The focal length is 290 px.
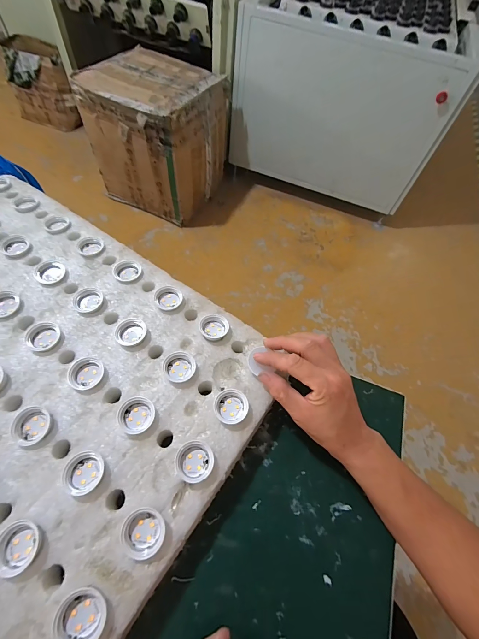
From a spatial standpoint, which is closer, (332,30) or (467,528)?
(467,528)

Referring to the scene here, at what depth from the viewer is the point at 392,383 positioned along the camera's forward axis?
1.215m

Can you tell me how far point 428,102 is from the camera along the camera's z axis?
1266 millimetres

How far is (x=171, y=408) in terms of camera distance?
0.964 feet

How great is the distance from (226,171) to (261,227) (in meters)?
0.484

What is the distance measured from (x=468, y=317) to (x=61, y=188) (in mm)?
2404

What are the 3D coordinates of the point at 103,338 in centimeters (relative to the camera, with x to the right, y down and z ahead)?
(-15.4, 2.2, 32.8)

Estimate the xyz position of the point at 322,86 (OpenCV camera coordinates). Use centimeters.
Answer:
(41.2, -116.0, 144.8)

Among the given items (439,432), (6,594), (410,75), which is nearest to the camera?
(6,594)

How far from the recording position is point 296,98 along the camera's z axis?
1518mm

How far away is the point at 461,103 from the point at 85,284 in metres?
1.632

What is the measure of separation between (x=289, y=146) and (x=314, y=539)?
1.874 meters

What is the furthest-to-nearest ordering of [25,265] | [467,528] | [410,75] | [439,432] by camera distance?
[410,75] > [439,432] > [25,265] > [467,528]

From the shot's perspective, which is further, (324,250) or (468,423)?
(324,250)

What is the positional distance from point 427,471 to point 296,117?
1763 mm

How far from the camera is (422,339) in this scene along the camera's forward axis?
4.507 ft

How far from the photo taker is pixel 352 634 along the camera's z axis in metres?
0.245

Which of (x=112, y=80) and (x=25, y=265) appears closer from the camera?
(x=25, y=265)

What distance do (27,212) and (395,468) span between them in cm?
56.9

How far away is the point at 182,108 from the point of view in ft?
3.843

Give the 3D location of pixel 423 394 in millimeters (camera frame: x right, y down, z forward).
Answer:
(760, 311, 1201)

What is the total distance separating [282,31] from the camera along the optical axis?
131.9 cm

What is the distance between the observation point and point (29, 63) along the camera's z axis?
6.037 ft
